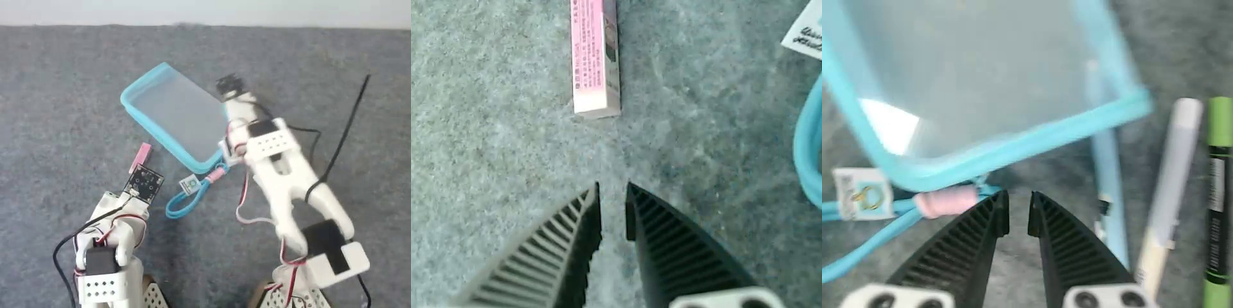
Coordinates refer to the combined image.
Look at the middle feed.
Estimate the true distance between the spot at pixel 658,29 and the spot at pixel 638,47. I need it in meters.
About 0.011 metres.
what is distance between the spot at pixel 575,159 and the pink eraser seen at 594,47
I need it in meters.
About 0.048 metres.
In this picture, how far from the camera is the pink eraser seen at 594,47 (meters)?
About 0.148 metres.
